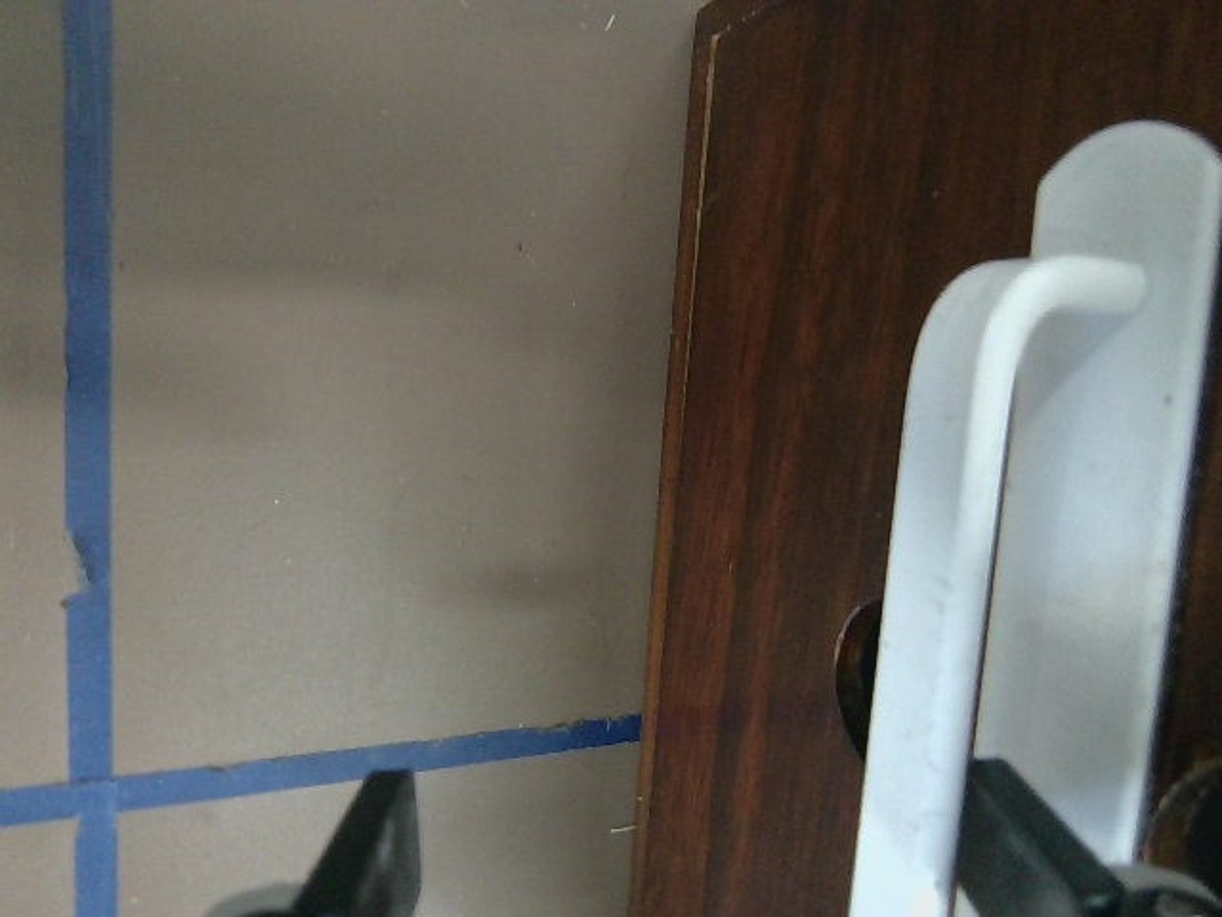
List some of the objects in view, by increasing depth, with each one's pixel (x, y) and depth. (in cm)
white metal handle: [1053, 400]; 13.7 cm
dark brown wooden board: [846, 161]; 20.4 cm
blue tape: [73, 65]; 20.6 cm
blue tape: [58, 801]; 22.5 cm
blue tape: [96, 856]; 23.1 cm
blue tape: [337, 767]; 25.5 cm

